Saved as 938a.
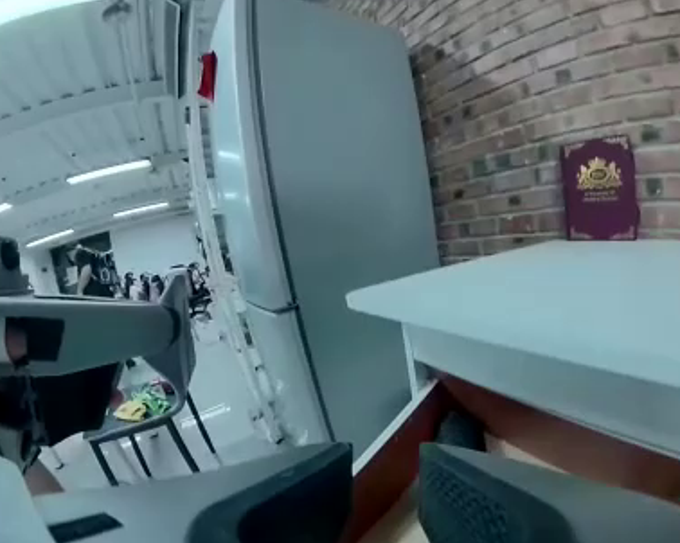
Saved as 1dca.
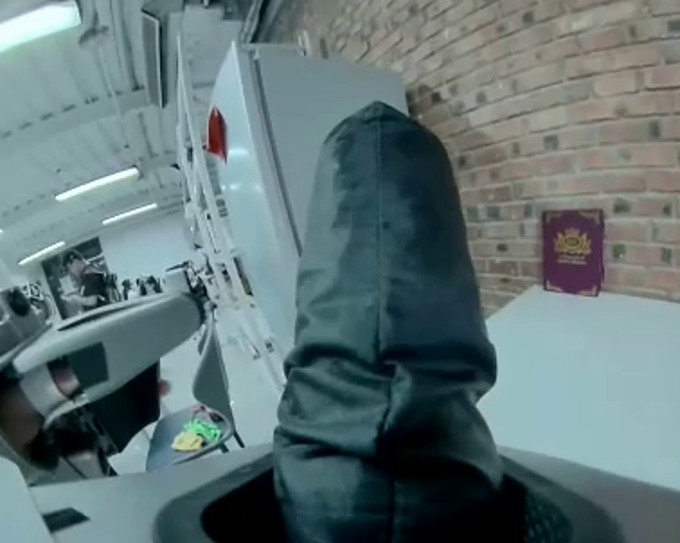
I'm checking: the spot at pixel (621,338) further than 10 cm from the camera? yep
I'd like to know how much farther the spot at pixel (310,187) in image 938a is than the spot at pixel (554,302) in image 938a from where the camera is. 49.7 cm
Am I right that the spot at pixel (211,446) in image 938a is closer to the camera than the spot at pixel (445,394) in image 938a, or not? nope
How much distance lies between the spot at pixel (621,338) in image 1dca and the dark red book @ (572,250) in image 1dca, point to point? 27.9 cm
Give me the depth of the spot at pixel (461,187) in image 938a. 78.2 cm
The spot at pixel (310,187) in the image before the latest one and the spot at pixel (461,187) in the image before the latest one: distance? 47.0 cm
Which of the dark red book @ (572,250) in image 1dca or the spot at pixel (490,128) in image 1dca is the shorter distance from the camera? the dark red book @ (572,250) in image 1dca
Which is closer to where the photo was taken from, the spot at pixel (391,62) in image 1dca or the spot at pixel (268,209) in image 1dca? the spot at pixel (268,209) in image 1dca
